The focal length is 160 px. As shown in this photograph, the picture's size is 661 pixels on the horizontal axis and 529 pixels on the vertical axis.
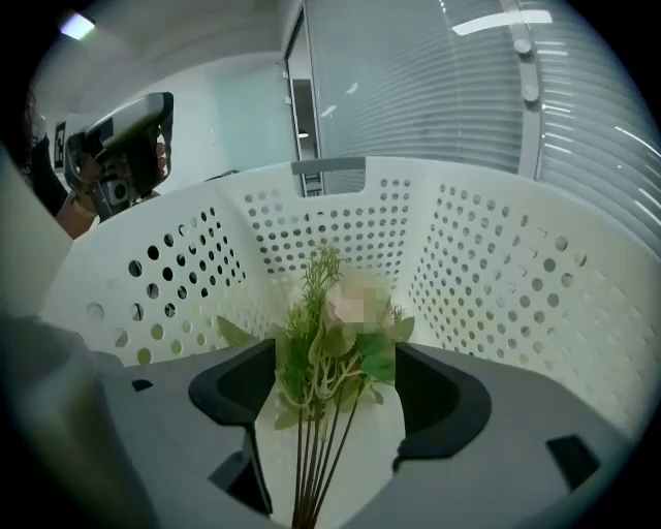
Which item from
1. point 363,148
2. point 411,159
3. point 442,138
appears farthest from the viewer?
point 363,148

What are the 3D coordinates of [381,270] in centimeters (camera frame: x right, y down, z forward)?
(8.0, 1.0, 24.3)

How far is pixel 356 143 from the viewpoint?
0.583 metres

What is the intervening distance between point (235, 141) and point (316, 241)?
2.004 meters

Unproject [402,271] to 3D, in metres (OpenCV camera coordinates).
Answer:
(0.118, 0.012, 0.249)

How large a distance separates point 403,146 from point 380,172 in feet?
1.272

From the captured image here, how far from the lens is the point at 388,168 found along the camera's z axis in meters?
0.155

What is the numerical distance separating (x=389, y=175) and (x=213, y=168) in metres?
2.070

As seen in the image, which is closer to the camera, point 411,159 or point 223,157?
point 411,159

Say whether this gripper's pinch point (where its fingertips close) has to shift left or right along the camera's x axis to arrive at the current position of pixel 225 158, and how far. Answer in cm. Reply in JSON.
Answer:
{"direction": "left", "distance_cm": 117.7}

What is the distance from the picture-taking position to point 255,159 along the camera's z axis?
1479 millimetres

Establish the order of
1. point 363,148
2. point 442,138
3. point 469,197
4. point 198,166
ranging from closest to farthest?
point 469,197, point 442,138, point 363,148, point 198,166

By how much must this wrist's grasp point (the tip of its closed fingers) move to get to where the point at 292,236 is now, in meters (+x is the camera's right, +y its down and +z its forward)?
(-0.042, -0.089, 0.086)

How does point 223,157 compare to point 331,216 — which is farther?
point 223,157

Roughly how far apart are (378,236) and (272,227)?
139 mm

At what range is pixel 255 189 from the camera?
0.501 ft

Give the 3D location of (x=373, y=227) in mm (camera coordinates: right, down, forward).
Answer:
(54, -47, 197)

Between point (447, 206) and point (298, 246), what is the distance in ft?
0.614

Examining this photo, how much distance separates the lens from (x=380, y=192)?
0.170m

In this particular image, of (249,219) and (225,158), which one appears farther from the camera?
(225,158)

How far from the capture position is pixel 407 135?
1.183 feet

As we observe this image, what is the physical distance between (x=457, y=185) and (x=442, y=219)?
4.3 centimetres

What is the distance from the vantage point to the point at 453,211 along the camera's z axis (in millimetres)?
140

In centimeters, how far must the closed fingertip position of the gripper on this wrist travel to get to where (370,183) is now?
16.3

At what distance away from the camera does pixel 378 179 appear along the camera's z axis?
0.160 metres

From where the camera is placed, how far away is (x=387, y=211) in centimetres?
18.5
